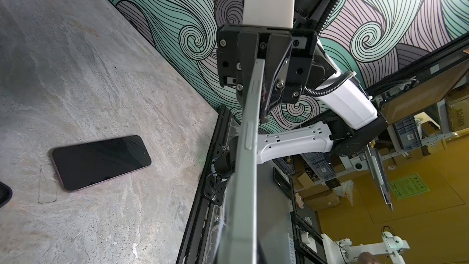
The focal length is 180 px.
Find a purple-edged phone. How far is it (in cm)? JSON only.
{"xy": [86, 164], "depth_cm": 30.5}
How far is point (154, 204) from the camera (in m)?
0.371
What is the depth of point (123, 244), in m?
0.303
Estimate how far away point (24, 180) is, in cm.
24.7
